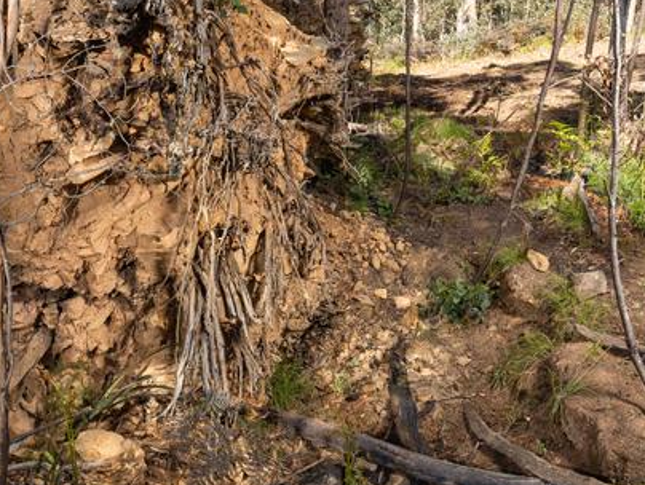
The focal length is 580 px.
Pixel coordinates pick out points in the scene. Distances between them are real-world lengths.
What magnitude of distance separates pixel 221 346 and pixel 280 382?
1.97ft

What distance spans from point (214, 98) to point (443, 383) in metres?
2.30

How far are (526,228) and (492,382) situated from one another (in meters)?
1.44

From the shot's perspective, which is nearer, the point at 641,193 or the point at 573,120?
the point at 641,193

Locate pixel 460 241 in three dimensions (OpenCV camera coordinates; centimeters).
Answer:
(113, 0, 505)

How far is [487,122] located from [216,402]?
19.0ft

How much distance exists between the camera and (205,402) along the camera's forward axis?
282cm

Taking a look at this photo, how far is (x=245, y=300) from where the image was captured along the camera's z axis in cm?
303

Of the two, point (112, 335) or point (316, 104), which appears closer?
point (112, 335)

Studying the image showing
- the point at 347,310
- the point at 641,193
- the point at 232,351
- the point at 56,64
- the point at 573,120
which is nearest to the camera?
the point at 56,64

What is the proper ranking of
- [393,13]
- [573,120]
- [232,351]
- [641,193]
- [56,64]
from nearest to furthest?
[56,64] < [232,351] < [641,193] < [573,120] < [393,13]

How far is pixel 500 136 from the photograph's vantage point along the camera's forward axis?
279 inches

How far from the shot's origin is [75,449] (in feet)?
7.60

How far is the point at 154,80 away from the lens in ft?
9.13

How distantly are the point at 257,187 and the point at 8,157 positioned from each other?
4.26ft

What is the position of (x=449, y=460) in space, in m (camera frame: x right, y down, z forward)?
(0.70, 1.23, 3.31)

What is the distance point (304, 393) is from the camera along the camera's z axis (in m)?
3.47

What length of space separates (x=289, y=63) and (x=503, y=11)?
22.0m

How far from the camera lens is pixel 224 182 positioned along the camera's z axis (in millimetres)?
2988

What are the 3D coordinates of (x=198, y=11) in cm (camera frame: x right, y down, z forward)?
(-61, -112, 283)

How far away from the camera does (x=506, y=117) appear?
7481 millimetres

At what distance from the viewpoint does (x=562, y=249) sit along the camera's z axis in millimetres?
5035

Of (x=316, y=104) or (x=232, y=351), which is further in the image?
(x=316, y=104)
